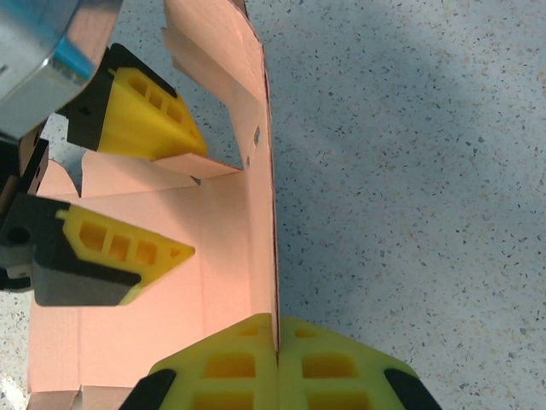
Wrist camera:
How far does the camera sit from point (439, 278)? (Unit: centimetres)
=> 22.4
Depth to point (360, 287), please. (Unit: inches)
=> 9.0
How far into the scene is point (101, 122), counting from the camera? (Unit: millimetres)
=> 174
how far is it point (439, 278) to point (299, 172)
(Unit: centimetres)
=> 12.1
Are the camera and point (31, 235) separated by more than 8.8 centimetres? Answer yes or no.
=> yes
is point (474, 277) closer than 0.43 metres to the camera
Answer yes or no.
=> yes
